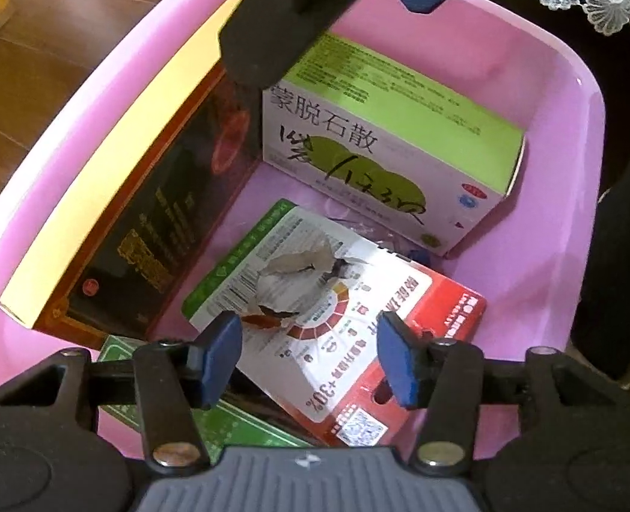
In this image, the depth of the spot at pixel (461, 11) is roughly 16 centimetres.
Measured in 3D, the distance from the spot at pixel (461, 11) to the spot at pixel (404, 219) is 11 centimetres.
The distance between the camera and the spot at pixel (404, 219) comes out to 23 centimetres.
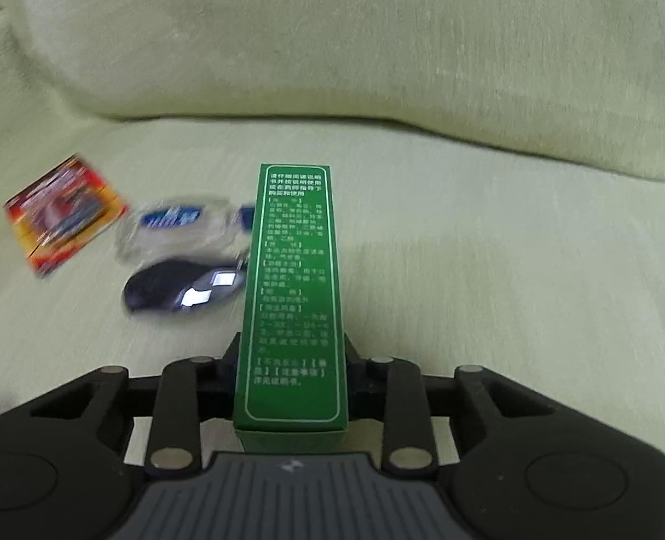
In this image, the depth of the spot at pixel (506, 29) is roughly 19 centimetres.
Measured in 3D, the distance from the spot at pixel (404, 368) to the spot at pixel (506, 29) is 20 centimetres.
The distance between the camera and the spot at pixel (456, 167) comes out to 23 centimetres.
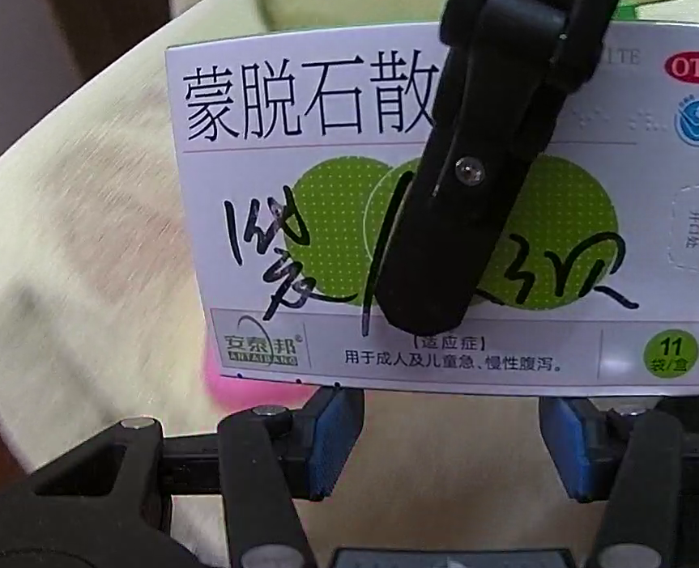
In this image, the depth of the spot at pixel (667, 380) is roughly 11 centimetres.
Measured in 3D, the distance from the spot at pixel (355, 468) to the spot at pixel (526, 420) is 9 centimetres.
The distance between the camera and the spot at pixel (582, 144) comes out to 10 centimetres.
